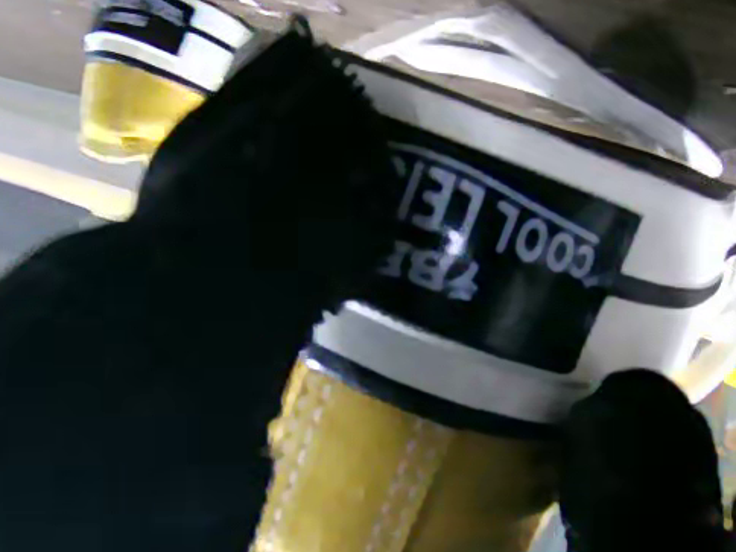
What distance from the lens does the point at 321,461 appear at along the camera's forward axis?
11.2 cm

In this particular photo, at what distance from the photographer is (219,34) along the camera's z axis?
32.7 cm

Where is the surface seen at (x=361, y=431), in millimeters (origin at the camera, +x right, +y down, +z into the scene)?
(-1, 21, 112)

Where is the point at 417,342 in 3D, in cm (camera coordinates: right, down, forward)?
(0.7, 0.9, 11.2)

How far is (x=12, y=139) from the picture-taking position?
75.6 centimetres

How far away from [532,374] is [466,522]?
2.2 cm

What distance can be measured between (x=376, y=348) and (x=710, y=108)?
0.18 metres

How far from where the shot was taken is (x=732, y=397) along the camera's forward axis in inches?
19.94

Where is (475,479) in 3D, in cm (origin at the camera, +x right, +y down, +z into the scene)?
(1.5, 2.8, 11.2)

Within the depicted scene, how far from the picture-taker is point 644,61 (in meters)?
0.23

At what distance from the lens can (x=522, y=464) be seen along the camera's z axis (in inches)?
4.49

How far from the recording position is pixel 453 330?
11.2 cm

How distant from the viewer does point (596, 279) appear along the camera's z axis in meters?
0.11

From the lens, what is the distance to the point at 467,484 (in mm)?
112
